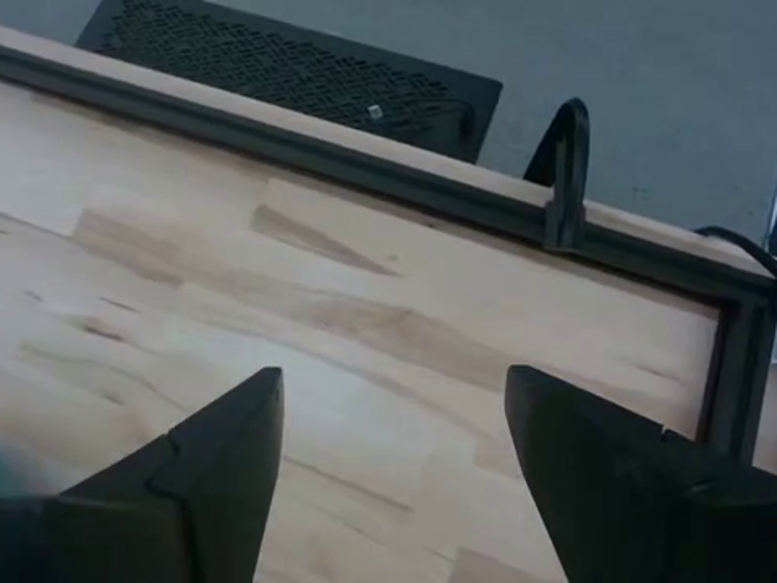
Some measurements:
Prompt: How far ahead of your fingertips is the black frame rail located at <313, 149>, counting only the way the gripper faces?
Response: 0.269 m

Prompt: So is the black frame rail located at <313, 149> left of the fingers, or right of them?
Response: left

